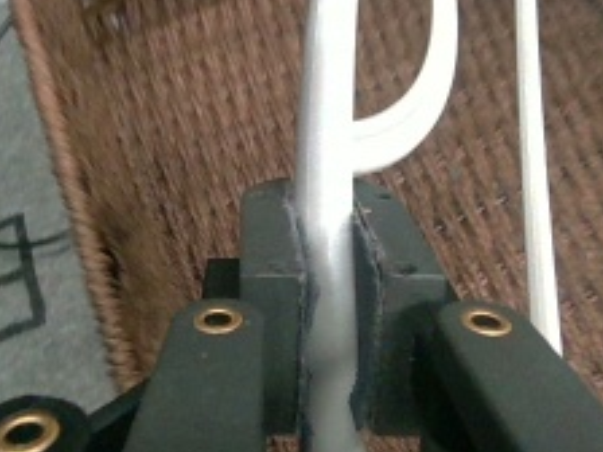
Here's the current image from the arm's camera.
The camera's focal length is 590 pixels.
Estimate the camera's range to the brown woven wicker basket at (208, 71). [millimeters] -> about 294 mm
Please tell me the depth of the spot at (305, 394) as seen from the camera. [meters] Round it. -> about 0.09 m
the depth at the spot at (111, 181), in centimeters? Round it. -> about 20 cm
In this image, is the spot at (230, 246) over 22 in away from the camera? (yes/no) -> no
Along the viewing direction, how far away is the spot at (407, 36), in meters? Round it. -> about 0.30 m
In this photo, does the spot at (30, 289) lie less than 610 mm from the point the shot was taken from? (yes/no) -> no
